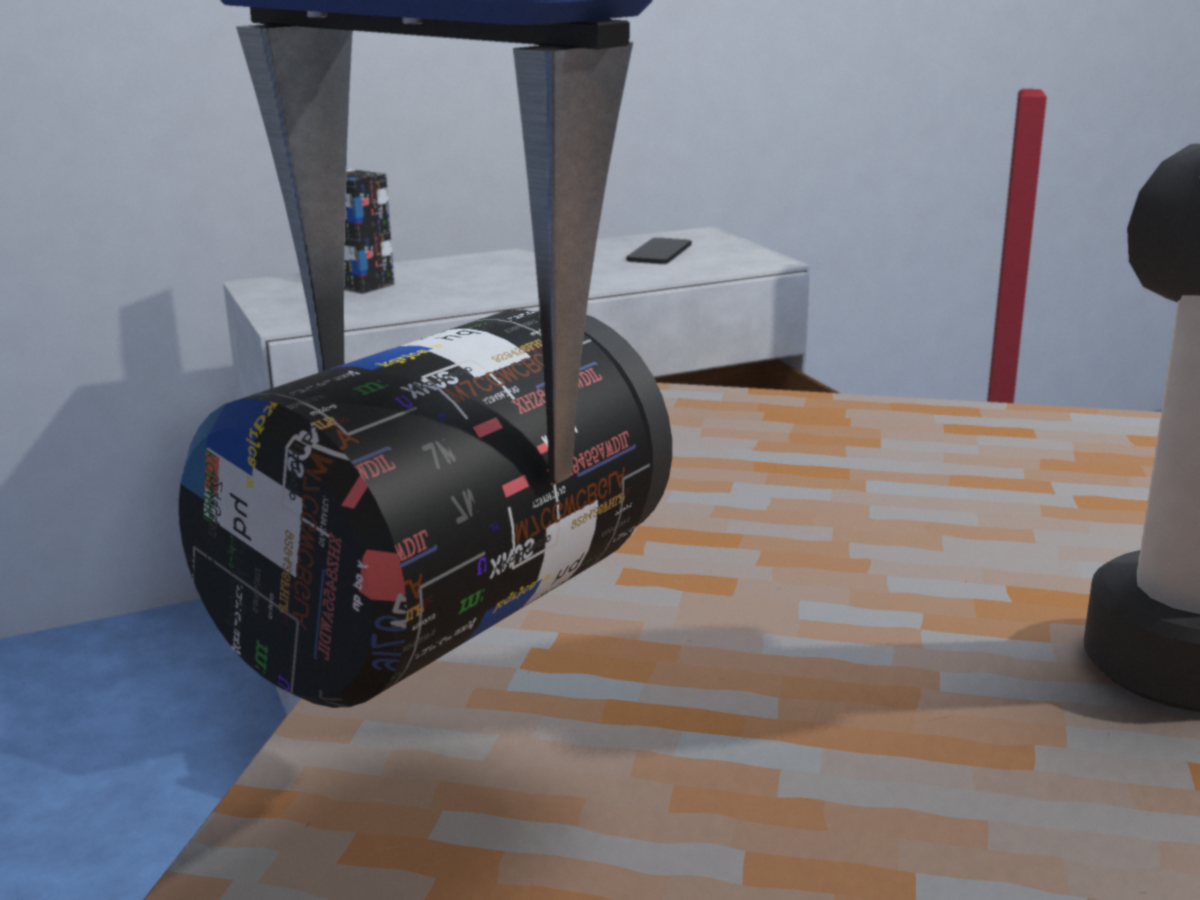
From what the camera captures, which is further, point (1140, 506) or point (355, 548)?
point (1140, 506)

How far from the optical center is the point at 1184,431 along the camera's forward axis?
487mm

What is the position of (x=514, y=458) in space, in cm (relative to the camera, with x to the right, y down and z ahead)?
(-2.3, 0.2, 36.2)

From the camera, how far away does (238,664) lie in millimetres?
2218

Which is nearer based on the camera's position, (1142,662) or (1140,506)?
(1142,662)

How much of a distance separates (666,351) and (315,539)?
1591 millimetres

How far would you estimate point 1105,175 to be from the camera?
116.43 inches

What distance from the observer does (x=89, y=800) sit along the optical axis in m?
1.88

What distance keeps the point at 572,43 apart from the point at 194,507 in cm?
16.0

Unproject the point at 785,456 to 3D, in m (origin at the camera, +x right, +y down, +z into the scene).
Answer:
(0.105, 0.004, 0.747)

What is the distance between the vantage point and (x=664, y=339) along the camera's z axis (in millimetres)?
1900

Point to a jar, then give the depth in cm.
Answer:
(412,501), 33.2 cm

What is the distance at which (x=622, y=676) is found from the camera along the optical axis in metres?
0.53

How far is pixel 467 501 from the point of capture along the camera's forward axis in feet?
1.13

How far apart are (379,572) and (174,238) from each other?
2021 millimetres

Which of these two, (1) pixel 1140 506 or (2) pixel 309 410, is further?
(1) pixel 1140 506

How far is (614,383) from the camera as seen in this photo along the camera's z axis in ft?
1.32

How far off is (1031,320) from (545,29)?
2880 mm
